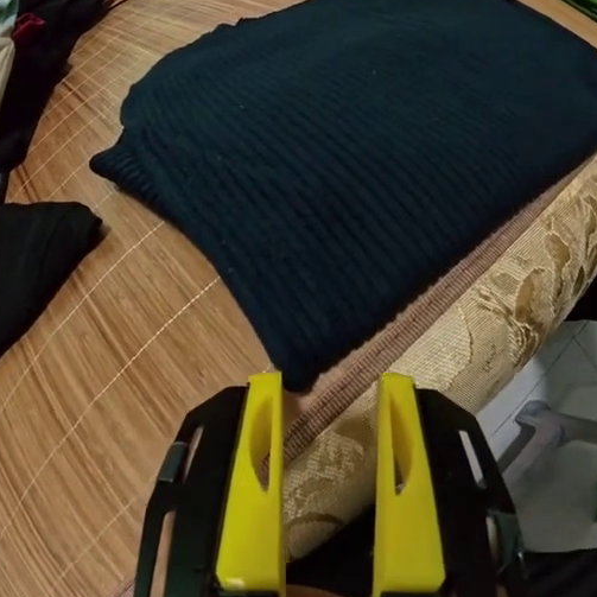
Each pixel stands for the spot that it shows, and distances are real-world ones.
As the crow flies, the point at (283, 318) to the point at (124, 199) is 21 cm.
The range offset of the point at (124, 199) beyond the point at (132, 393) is 7 cm.
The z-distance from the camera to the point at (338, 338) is 21 cm.
